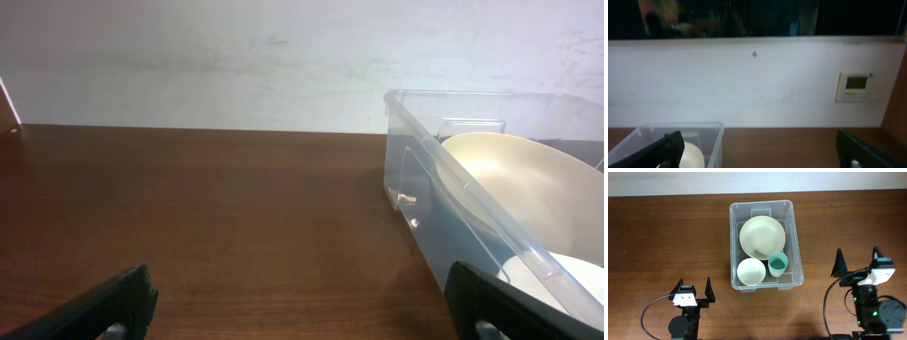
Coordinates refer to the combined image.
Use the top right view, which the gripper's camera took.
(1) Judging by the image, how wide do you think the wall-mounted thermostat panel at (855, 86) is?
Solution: About 13.9cm, judging by the image.
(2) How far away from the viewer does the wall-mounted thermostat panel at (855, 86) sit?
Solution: About 61.6cm from the camera.
